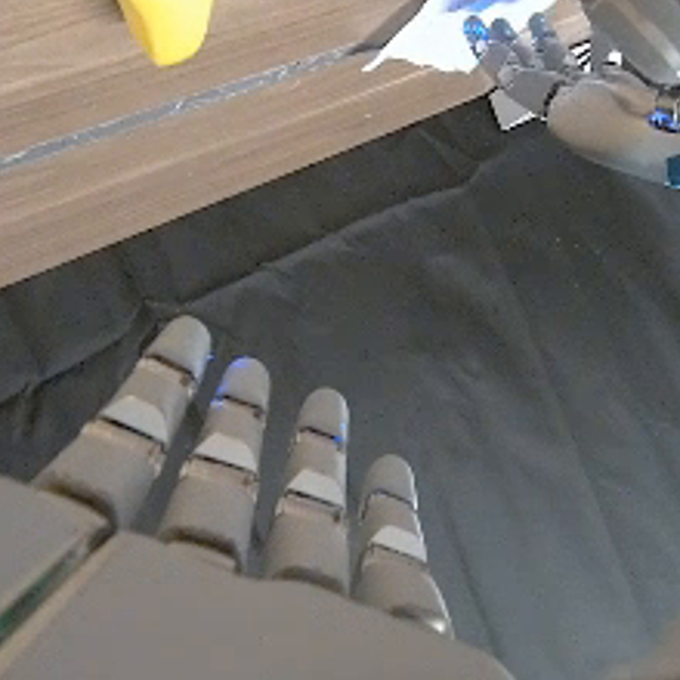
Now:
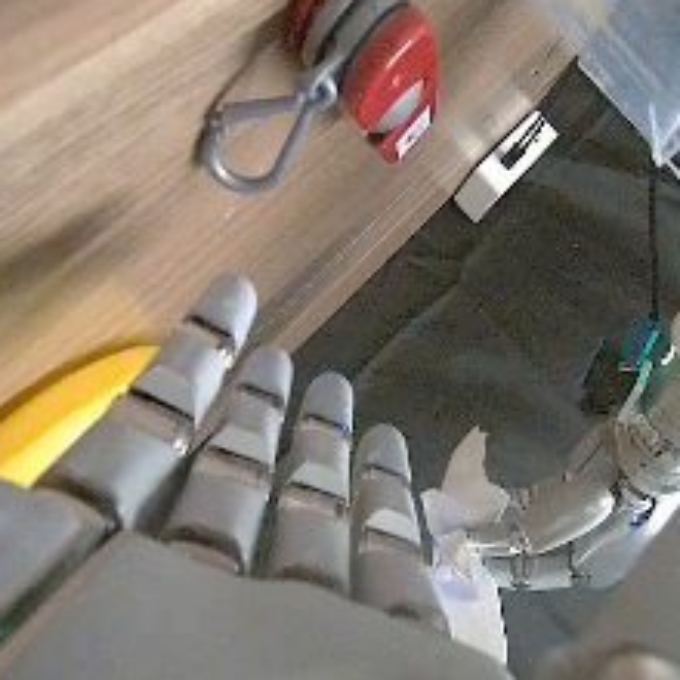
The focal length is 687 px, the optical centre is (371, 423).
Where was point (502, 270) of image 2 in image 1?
[511, 190]
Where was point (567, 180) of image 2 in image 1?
hidden
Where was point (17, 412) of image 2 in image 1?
out of view
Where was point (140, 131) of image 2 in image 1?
out of view
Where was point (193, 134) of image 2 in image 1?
out of view
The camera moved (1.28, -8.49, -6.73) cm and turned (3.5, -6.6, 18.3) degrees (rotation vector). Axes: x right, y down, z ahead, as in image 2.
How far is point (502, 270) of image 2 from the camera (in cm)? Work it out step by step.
In image 1: (511, 190)
Lens distortion: small, but non-square pixels can throw off triangulation
Depth ≈ 91.5 cm
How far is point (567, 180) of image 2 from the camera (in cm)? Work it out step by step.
In image 1: hidden, so can't triangulate
Depth ≈ 98.3 cm
